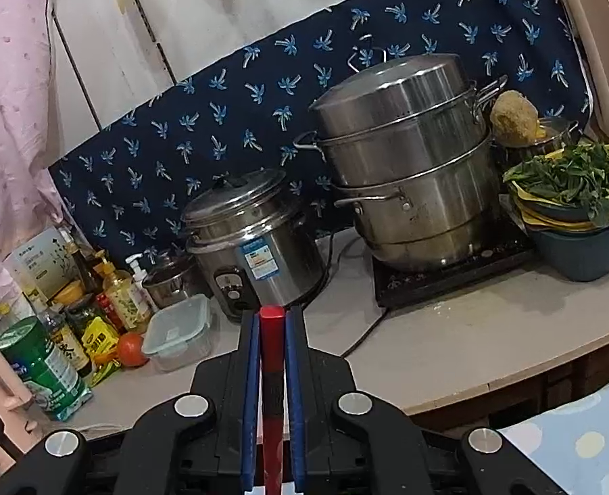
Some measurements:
Depth of point column 115, row 277 from the viewer?
[A] 208.5 centimeters
[B] 98.1 centimeters
-> B
depth from camera for point column 26, row 128
[A] 35.0 centimeters
[B] 95.1 centimeters
[C] 57.7 centimeters
[D] 21.2 centimeters
-> B
How much distance separates the camera from point column 88, row 264?
[A] 54.6 centimeters
[B] 102.5 centimeters
[C] 29.1 centimeters
-> B
Which is more close to camera, point column 89, row 68 or point column 594, row 425?
[A] point column 594, row 425
[B] point column 89, row 68
-> A
What is the true 3D distance from point column 88, row 264 to point column 594, row 425?
[A] 113.7 centimeters
[B] 75.8 centimeters
[C] 33.7 centimeters
[D] 50.6 centimeters
-> A
Find the depth of point column 80, row 88.
[A] 106.8 centimeters
[B] 62.3 centimeters
[C] 183.1 centimeters
[D] 36.3 centimeters
-> A
Along the viewing direction, how far away is point column 99, row 88?
[A] 66.1 centimeters
[B] 106.5 centimeters
-> B
In three-dimensional space, how far apart are point column 80, row 88 and point column 115, row 277?
[A] 250.7 centimeters
[B] 59.5 centimeters
[C] 122.1 centimeters
[D] 29.0 centimeters
-> B
